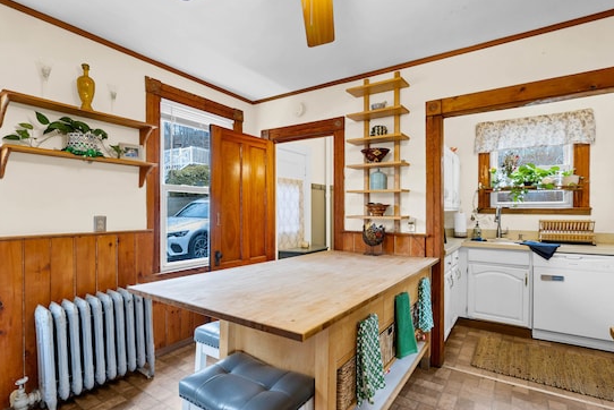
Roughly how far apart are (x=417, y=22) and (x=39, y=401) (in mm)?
3489

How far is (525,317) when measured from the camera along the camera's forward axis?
10.1 feet

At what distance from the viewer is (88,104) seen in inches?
94.0

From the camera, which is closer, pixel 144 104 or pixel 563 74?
pixel 563 74

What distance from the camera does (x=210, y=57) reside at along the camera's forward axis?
2794 mm

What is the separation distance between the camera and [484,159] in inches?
156

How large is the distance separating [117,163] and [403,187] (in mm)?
2344

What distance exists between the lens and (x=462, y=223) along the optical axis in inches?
153

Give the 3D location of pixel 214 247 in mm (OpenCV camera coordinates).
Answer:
(-841, 395, 3006)

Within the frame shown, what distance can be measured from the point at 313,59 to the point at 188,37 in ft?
3.18

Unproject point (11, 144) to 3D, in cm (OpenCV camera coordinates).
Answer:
(-178, -36, 207)

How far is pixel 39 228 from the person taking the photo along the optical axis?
222 cm

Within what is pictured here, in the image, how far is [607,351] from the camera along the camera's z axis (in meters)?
2.72

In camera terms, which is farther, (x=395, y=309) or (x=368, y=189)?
(x=368, y=189)

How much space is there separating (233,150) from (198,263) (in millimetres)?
1178

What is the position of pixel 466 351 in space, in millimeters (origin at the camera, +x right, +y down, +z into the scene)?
(1472, 1355, 2855)

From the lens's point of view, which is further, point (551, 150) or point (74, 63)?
point (551, 150)

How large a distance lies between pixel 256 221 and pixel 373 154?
1.43 metres

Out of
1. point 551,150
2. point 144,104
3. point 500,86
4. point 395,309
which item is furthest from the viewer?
point 551,150

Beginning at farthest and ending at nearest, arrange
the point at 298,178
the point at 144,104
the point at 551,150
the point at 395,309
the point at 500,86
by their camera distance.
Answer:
the point at 298,178 → the point at 551,150 → the point at 144,104 → the point at 500,86 → the point at 395,309

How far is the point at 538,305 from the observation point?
9.90 feet

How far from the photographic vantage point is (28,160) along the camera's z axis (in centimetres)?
220

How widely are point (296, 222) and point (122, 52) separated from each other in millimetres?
2797
